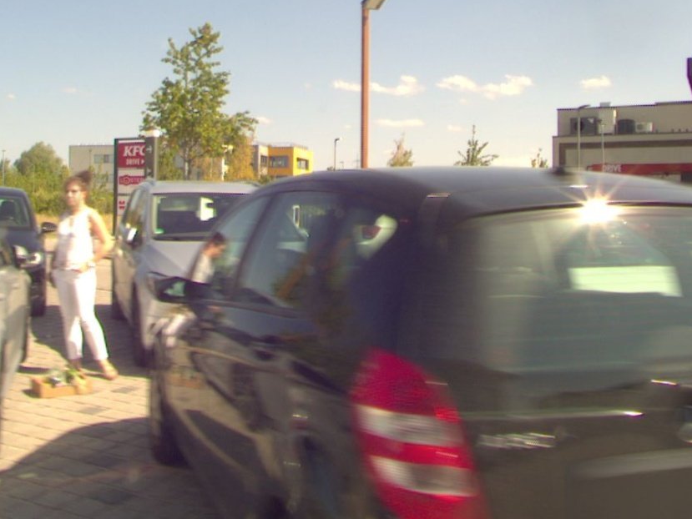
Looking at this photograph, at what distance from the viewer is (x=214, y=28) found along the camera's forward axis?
2253 centimetres

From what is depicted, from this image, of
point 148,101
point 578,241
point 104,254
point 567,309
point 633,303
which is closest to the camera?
point 578,241

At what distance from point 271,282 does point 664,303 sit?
1.45m

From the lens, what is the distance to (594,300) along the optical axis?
142 inches

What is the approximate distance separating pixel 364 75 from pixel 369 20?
126 centimetres

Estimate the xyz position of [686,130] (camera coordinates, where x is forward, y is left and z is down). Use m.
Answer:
(67.97, -26.80, -9.99)

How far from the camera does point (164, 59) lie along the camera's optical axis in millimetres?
21810

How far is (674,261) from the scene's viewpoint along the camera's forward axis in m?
3.02

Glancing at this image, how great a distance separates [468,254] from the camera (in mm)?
2023

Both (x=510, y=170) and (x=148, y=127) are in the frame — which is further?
(x=148, y=127)

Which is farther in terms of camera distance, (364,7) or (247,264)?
(364,7)

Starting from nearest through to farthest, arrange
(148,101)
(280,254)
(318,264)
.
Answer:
1. (318,264)
2. (280,254)
3. (148,101)

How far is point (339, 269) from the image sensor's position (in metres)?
2.49

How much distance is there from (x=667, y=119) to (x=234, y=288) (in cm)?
7104

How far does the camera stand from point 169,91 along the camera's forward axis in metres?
22.4

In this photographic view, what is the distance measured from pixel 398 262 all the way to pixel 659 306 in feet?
4.90

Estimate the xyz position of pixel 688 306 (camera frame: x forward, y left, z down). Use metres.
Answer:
(2.95, -1.14, 0.14)

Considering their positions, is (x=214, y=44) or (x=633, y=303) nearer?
(x=633, y=303)

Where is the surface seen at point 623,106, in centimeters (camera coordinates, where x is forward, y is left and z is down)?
(6973, -2268, -1225)

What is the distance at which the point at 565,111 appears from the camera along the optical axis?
71.5m

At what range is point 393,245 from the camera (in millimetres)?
2227

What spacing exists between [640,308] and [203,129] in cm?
1899

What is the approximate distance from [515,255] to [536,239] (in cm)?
8
